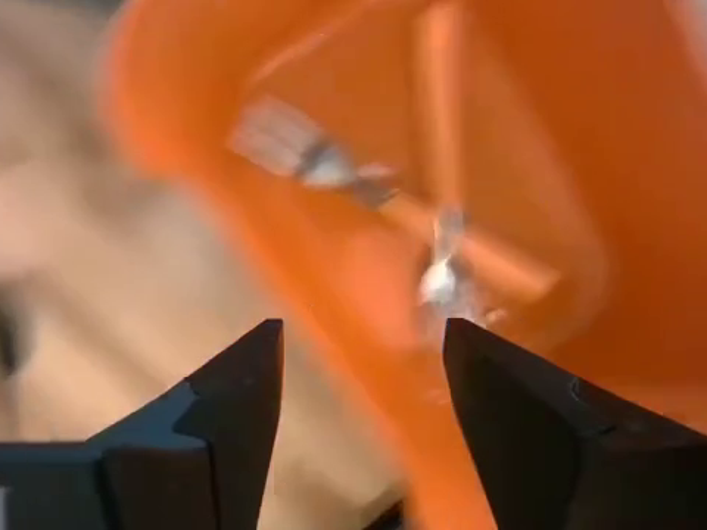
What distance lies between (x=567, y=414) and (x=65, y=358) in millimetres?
316

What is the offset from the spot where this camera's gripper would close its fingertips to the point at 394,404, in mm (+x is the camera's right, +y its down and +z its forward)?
(17, 60, 165)

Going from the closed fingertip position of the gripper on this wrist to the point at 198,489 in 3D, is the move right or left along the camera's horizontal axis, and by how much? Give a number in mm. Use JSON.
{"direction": "left", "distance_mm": 22}

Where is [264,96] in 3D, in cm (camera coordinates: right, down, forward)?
(-5.1, -9.6, 27.2)

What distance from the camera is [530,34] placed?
0.238 metres

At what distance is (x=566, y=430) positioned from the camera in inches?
2.63

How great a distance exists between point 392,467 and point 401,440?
99 mm

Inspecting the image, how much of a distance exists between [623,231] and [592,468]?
0.798ft

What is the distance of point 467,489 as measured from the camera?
0.774ft

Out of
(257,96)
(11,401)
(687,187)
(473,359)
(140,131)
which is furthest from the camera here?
(11,401)

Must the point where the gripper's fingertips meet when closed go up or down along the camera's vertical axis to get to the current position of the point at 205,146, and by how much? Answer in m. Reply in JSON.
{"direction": "up", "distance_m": 0.076}

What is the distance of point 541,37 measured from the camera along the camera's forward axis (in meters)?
0.232

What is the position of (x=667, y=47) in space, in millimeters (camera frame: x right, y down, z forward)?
(115, -80, 181)

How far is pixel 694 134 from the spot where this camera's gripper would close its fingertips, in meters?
0.170

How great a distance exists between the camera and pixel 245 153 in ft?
0.903

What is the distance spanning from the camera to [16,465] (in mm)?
32

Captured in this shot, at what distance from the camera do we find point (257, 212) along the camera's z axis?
26.9cm

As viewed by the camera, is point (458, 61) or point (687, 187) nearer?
point (687, 187)

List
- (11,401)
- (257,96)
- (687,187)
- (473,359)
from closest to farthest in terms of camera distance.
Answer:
(473,359) → (687,187) → (257,96) → (11,401)

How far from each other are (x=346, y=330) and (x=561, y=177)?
155 mm

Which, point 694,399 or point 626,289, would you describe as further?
point 626,289

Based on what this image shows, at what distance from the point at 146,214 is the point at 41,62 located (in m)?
0.102

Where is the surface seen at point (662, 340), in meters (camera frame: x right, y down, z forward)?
(0.160, 0.039, 0.256)

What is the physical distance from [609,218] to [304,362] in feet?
0.654

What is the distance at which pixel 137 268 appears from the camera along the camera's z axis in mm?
291

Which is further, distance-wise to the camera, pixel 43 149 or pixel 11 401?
pixel 11 401

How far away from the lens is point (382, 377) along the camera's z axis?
289 millimetres
